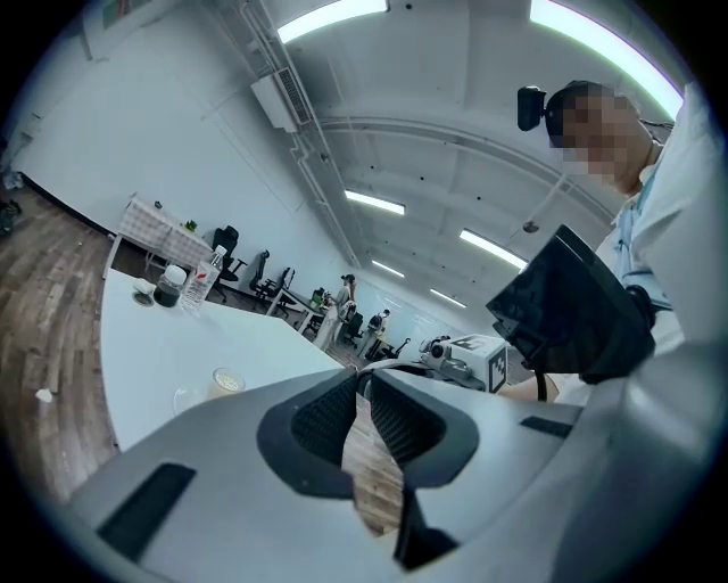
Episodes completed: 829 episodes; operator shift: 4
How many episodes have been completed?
829 episodes

Where along the depth axis is point (402,157), counting from the camera? A rough figure will do.
Somewhere near 2.5 metres.

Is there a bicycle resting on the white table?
No, there is not.

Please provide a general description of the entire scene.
The photo shows a wide, fisheye view of an indoor workspace with white walls, a wooden-look floor and bright ceiling lights. A white table holding a bottle and a jar stands on the left, while a person wearing a head-mounted device is close by on the right. Office chairs, desks and other people are visible in the background.

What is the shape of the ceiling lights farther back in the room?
The lights are long, narrow rectangles.

Compute the depth of point (225,300) in camera coordinates. A rough figure will do.
Close to 2.4 metres.

Please compare the cup at (229,382) and point (484,193) and say which is nearer to the camera.
The cup at (229,382) is nearer the lens.

